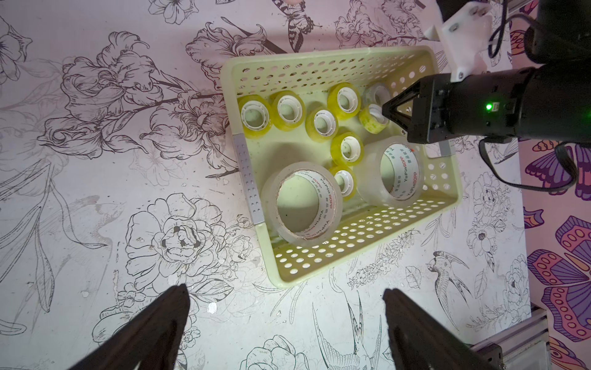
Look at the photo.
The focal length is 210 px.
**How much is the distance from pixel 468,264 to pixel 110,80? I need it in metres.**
The distance is about 0.642 m.

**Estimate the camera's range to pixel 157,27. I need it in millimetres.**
241 mm.

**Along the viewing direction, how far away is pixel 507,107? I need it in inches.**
The camera is 6.6 in from pixel 507,107.

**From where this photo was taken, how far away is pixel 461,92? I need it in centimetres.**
Its depth is about 20.2 cm.

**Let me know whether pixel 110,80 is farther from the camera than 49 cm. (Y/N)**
N.

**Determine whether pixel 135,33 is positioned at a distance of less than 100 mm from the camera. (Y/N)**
N.

